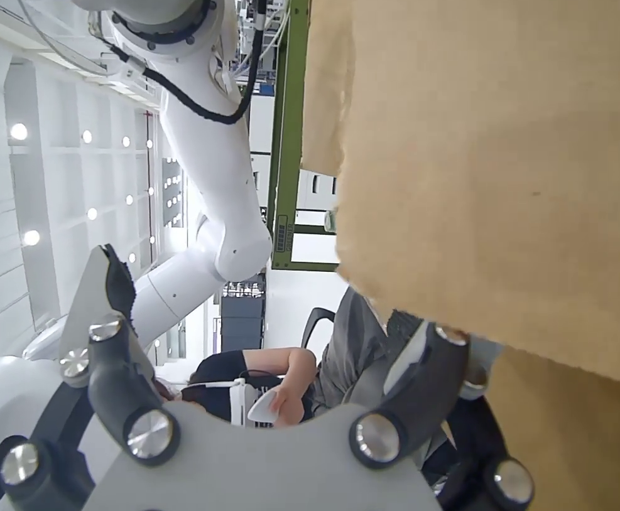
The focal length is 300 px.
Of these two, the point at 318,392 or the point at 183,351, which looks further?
the point at 183,351

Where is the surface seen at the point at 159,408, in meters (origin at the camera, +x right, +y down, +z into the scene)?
(-0.032, 0.033, 0.062)

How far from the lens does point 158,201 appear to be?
684.1cm

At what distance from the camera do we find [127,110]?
5.99 metres

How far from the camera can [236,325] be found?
5.48 metres

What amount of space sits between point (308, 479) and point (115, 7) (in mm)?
191

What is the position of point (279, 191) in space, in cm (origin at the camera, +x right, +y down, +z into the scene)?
(-8.4, -16.5, 76.7)

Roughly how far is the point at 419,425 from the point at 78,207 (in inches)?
257.16

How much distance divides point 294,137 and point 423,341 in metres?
0.70

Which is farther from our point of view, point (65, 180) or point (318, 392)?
point (65, 180)

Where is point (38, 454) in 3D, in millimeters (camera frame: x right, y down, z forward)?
(-58, 44, 57)

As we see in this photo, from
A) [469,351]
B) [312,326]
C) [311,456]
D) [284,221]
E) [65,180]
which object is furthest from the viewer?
[65,180]

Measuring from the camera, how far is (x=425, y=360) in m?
0.08

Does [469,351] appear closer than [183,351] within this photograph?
Yes

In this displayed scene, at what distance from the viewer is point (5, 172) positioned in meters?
3.65

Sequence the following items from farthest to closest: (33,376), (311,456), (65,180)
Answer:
(65,180) → (33,376) → (311,456)

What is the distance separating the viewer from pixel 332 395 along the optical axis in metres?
0.80

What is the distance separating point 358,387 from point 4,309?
18.201 ft

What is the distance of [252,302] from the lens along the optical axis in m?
5.42

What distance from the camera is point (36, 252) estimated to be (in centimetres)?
424.8

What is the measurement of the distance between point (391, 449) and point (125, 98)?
26.579ft

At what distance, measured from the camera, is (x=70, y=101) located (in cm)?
451.0

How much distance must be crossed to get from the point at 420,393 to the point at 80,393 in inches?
3.28
